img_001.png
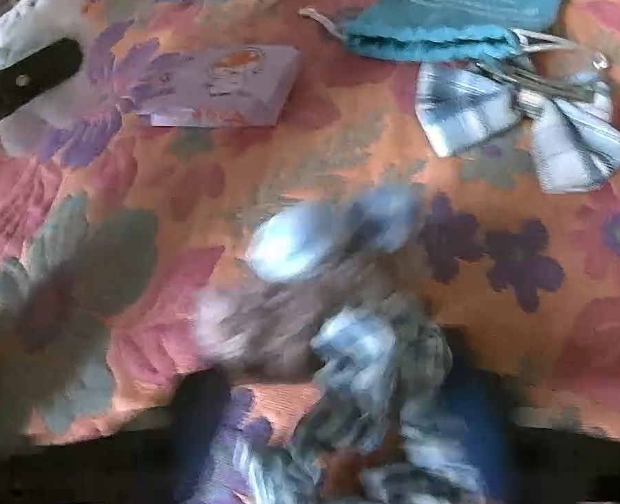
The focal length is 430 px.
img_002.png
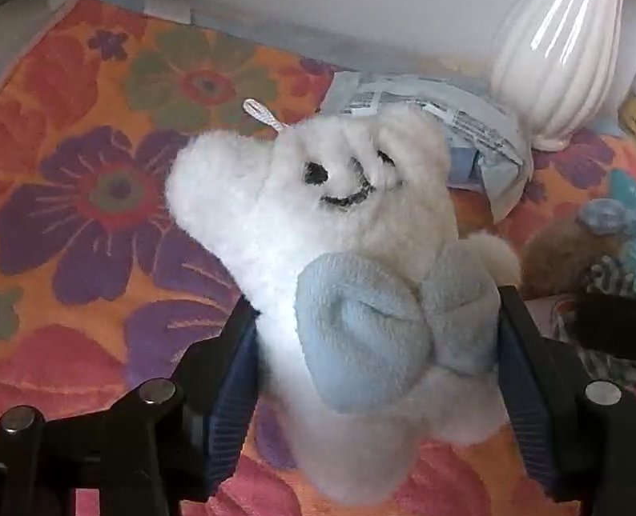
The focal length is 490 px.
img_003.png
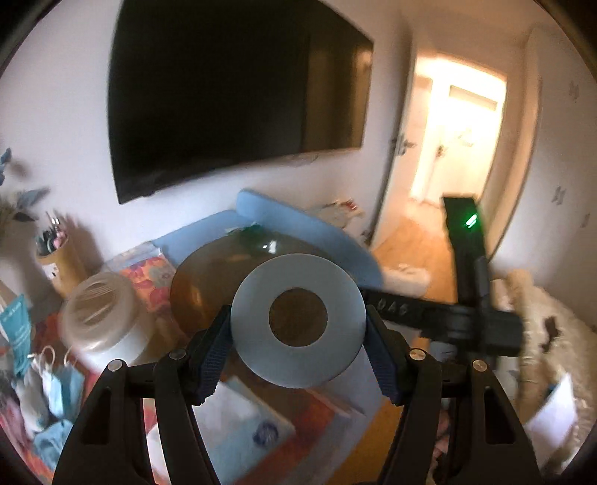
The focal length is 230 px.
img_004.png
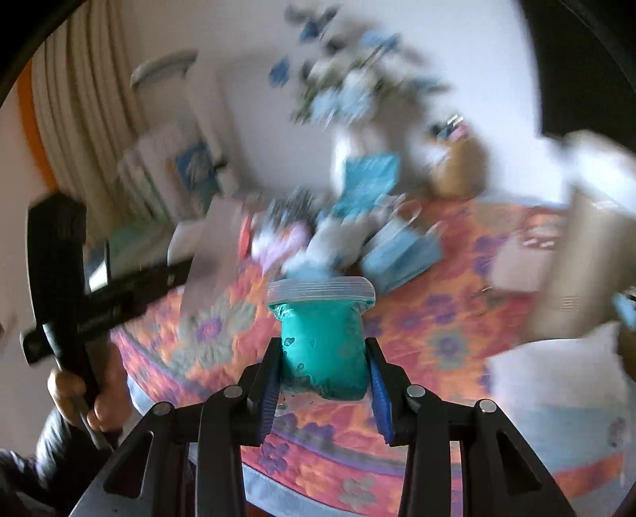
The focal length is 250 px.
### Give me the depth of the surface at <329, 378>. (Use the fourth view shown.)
The z-distance from the camera to the surface at <329, 378> is 9.4 cm.

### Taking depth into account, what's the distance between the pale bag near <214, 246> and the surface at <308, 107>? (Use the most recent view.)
distance from the pale bag near <214, 246> to the surface at <308, 107> is roughly 39.3 cm

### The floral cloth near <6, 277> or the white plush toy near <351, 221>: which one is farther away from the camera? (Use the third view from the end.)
Of the floral cloth near <6, 277> and the white plush toy near <351, 221>, the one sitting further away is the floral cloth.

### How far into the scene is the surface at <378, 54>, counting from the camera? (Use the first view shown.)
The distance between the lens and the surface at <378, 54> is 18.3 cm.

